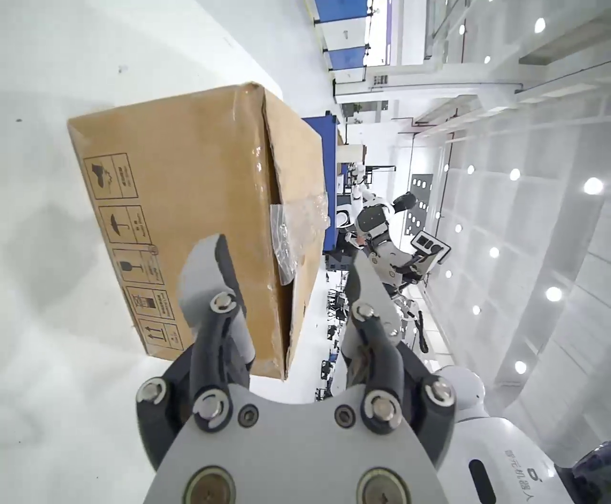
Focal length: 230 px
How far back from point column 96, row 383 is point column 521, row 299 along the optical axis (feet)? Reply in plain English.
Around 14.8 ft, I think.
Compute the depth of point column 468, row 65 in camera coordinates. Answer in feet. Reply in plain English.
I'd estimate 15.4 ft.
How far from the camera would you say point column 389, row 32 is (feet)? Reply in plain English.
That's 16.4 ft.
How far is point column 522, row 108 from me, looking through this camera (feet)? Reply in plain English.
That's 15.5 ft.
